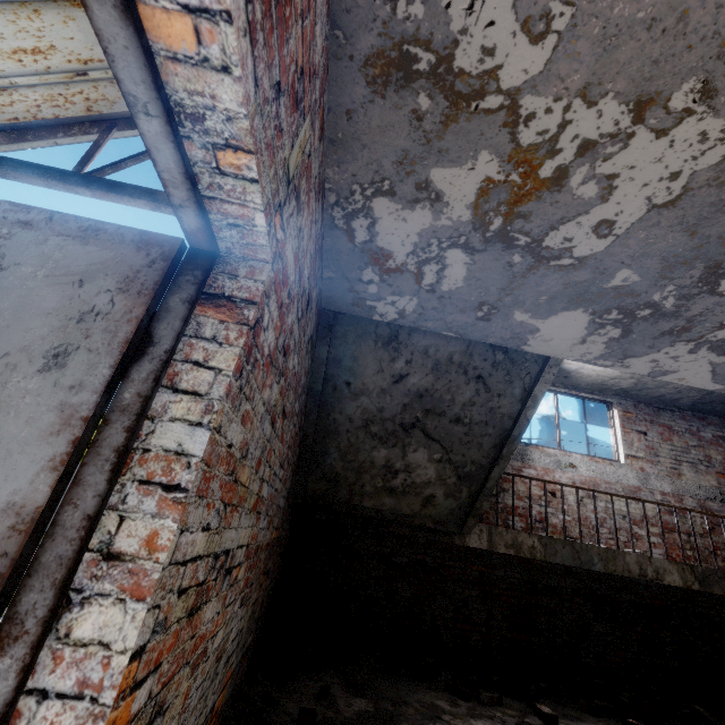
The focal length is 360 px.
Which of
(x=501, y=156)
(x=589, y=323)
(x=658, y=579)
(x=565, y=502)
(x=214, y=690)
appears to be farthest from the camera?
(x=565, y=502)

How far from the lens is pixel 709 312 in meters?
2.63

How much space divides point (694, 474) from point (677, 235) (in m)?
8.01

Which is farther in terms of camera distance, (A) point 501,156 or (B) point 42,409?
(A) point 501,156

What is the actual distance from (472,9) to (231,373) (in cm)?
165

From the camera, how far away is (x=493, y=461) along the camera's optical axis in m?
4.31

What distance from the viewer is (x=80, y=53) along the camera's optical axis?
63.6 inches

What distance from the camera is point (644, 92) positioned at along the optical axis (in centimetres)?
154

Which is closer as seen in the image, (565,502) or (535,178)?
(535,178)

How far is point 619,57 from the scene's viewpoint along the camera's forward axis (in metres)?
1.45

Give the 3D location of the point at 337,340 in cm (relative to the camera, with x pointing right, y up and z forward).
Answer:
(-26, 23, 369)

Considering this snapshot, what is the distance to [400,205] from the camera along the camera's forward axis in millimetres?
2264

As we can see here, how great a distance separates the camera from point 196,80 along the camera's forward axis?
85 cm

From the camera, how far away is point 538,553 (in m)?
5.02

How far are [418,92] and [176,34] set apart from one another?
1.26 meters

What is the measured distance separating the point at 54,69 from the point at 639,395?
9915mm

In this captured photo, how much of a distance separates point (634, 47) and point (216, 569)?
2.69m

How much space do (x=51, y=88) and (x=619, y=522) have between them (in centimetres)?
929

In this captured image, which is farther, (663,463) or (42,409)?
(663,463)

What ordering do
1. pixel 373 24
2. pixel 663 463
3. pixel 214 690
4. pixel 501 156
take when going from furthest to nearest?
pixel 663 463 → pixel 214 690 → pixel 501 156 → pixel 373 24

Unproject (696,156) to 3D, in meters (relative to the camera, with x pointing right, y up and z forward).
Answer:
(1.59, 0.98, 1.73)

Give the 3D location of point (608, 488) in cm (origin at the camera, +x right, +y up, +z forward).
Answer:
(487, -250, 717)

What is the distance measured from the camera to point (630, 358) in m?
3.33
